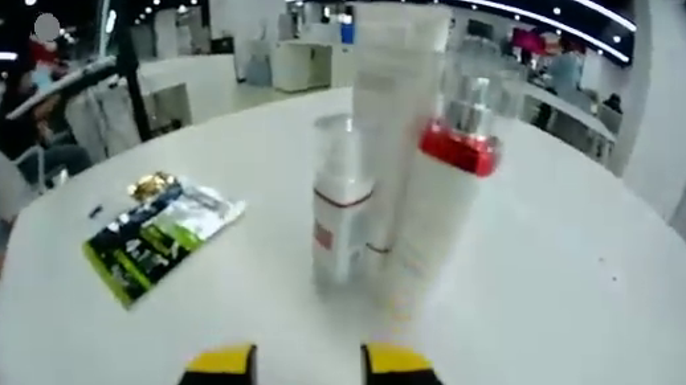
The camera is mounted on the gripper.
[request] Does the width of the small bottle at pixel (343, 187) exceed 1 centimetre? Yes or no?
[reply] Yes.
[request] Where along the depth axis is the small bottle at pixel (343, 187), counting from the camera, in centimeters? Round it. Number only.
[reply] 14
